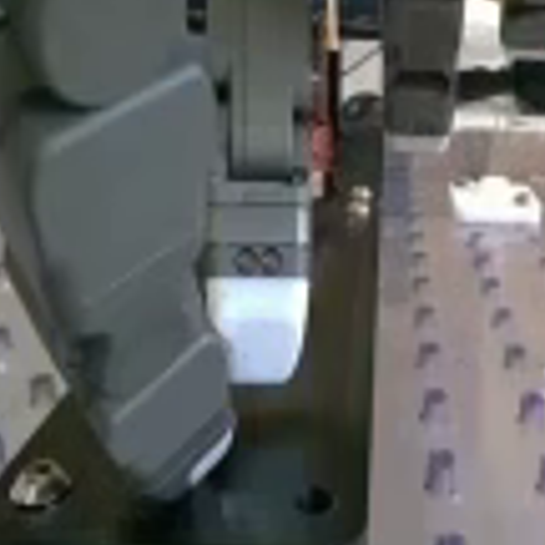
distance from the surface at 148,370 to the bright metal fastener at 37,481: 5 cm
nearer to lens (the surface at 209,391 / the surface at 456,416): The surface at 209,391
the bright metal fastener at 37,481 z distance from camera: 13 cm
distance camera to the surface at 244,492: 13 cm
